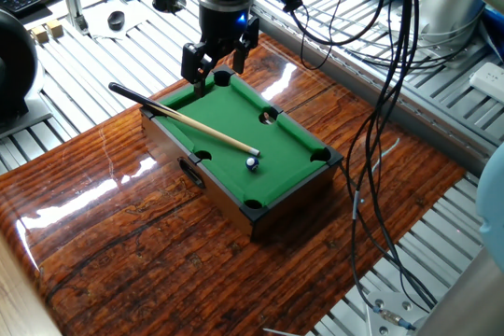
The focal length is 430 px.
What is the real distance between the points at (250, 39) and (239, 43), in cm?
5.4
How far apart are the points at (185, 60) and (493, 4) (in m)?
0.401
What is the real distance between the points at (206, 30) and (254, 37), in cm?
11.2
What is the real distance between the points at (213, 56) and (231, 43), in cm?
4.0
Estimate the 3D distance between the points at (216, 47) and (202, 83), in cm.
6.5
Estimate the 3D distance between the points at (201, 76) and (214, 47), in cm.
4.9
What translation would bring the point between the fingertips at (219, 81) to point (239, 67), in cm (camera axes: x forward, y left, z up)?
0.8, -3.4, 2.6
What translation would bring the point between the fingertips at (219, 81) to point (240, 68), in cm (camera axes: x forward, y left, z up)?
0.7, -3.6, 2.4
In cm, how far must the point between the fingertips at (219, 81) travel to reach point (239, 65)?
4.5
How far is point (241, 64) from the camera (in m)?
0.743
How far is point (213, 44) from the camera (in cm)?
65.1
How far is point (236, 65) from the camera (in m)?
0.755
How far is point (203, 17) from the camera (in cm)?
62.2
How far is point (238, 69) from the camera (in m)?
0.756
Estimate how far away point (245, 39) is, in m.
0.731
